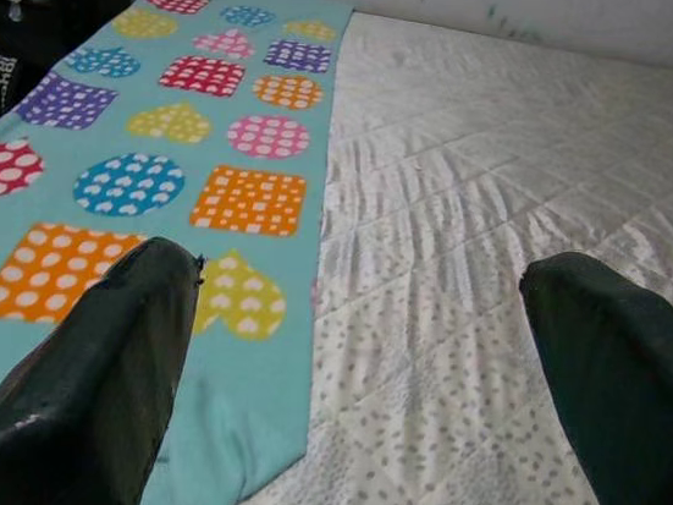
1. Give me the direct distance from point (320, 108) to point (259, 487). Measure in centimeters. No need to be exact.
A string stretched from point (320, 108) to point (259, 487) would measure 64cm.
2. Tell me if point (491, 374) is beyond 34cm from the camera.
yes
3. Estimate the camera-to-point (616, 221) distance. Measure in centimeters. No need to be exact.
Seen from the camera, point (616, 221) lies at a depth of 73cm.
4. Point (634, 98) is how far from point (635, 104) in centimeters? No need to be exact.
The Euclidean distance from point (635, 104) to point (634, 98) measures 3cm.
